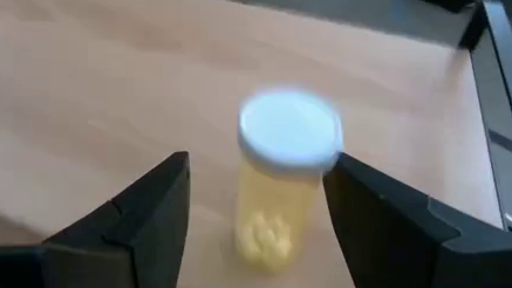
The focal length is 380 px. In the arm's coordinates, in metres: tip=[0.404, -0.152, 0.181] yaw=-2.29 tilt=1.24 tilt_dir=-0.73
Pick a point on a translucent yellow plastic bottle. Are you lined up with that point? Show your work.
Translucent yellow plastic bottle: at (284, 182)
Where the gripper would land if lowered vertically: (263, 165)
Error right in the image ≈ 0.004 m
Error up in the image ≈ -0.012 m
Image right, in the arm's axes = (cos(yaw), sin(yaw)) = (cos(-2.29), sin(-2.29)) = (-0.659, -0.752)
Image up, in the arm's axes = (-sin(yaw), cos(yaw)) = (0.752, -0.659)
Move = error right × image right + error up × image up = 0.004 × (-0.659, -0.752) + (-0.012) × (0.752, -0.659) = (-0.012, 0.005) m
Target = tip + move = (0.404, -0.152) + (-0.012, 0.005) = (0.392, -0.147) m
Distance to move = √((-0.012)² + 0.005²) = 0.013 m
Lined up (within 0.02 m)? 0.013 < 0.02, so yes
